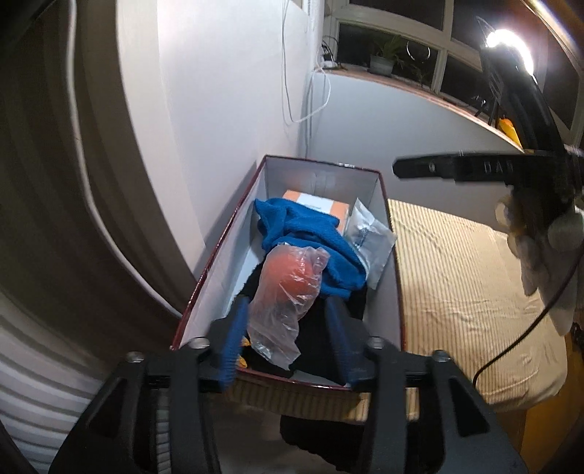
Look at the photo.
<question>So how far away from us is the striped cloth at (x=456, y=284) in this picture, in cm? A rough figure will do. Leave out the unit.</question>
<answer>29</answer>
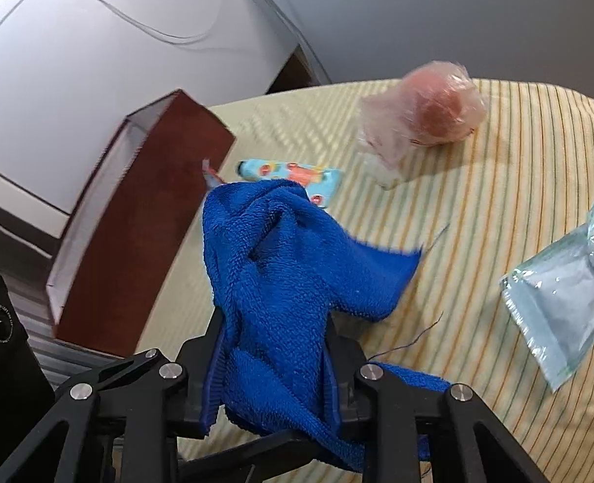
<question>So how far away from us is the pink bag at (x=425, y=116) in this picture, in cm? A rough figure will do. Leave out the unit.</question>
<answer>17</answer>
